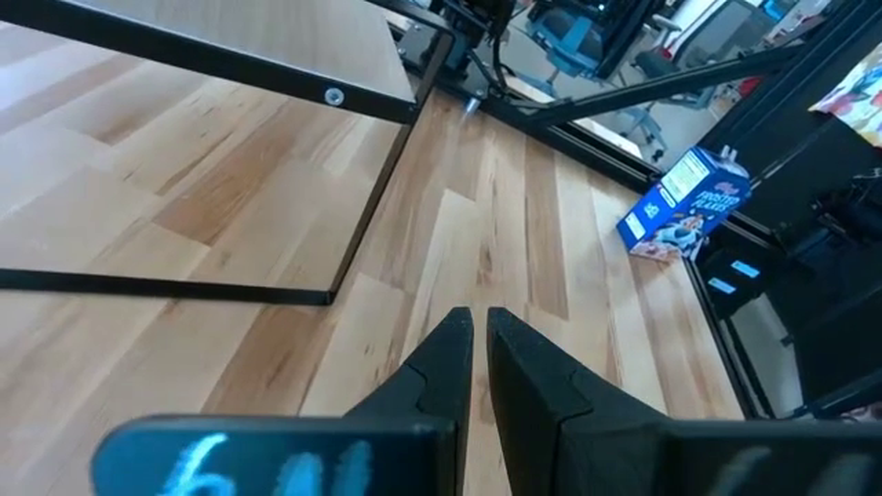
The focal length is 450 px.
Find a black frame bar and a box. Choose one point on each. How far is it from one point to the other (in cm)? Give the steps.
Black frame bar: at (77, 22), depth ≈ 13.6 cm
Box: at (703, 188), depth ≈ 43.8 cm
Difference in the image plane ≈ 36.9 cm
Depth difference = 43.8 - 13.6 = 30.2 cm
Straight-line distance = sqrt(difference in the image plane^2 + depth difference^2) = sqrt(36.9^2 + 30.2^2) = 47.7 cm
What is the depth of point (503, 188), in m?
0.474
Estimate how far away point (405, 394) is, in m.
0.063
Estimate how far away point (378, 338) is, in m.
0.281
